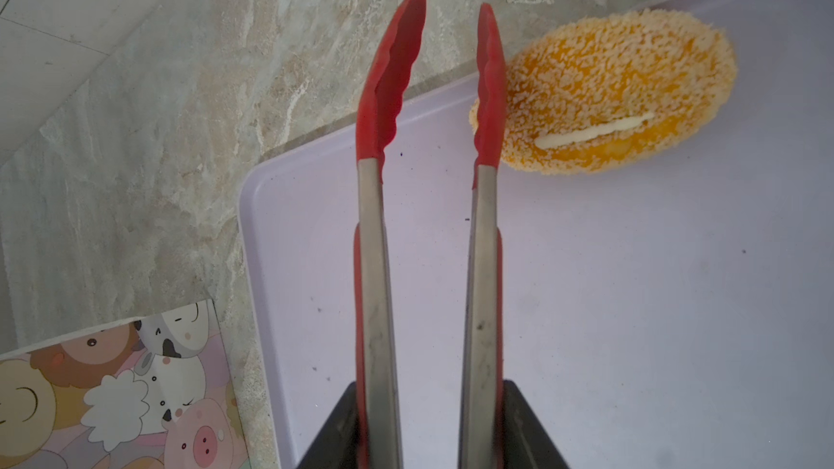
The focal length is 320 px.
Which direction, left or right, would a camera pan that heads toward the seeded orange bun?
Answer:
Right
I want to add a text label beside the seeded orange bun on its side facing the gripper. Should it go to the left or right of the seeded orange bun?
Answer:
Left
